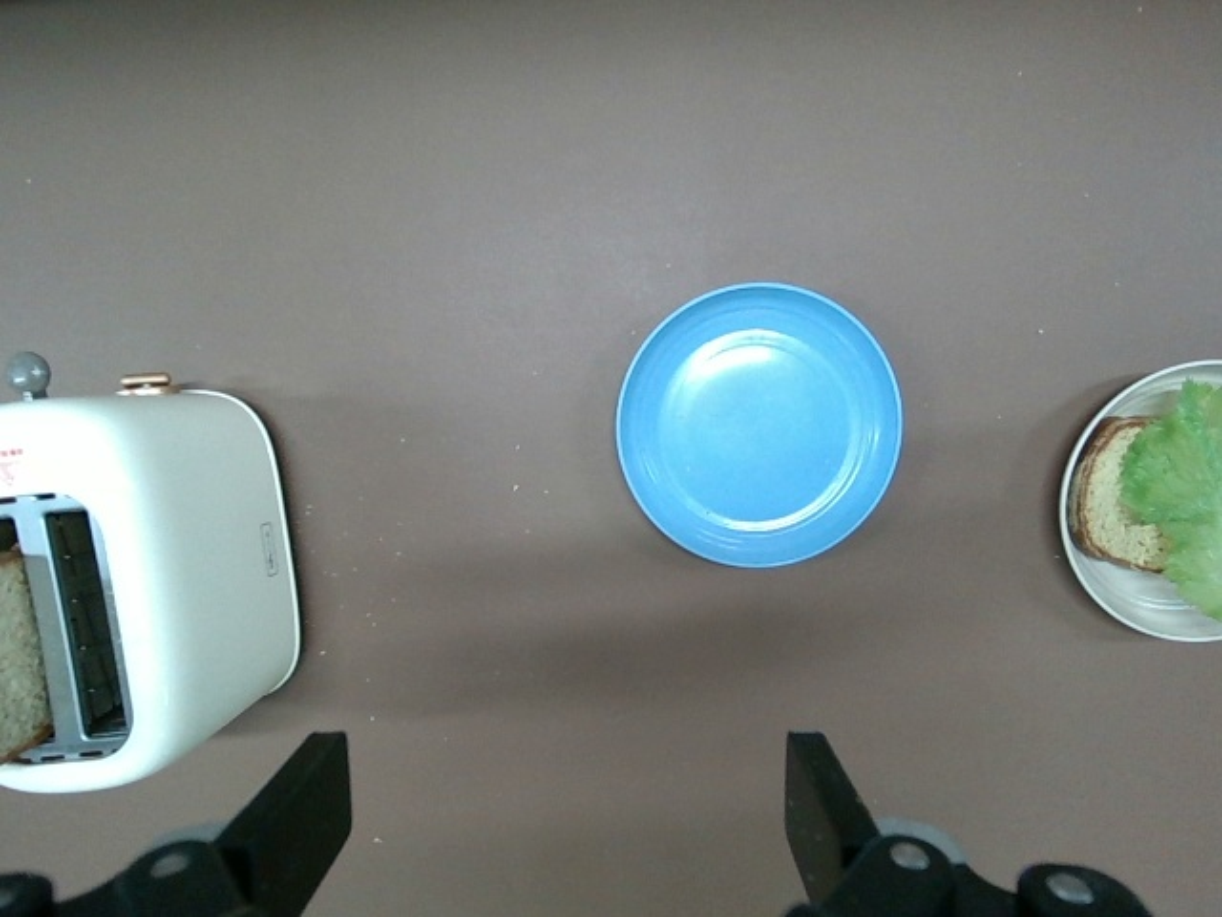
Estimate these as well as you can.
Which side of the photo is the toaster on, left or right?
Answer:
left
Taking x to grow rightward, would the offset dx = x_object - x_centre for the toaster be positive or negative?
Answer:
negative
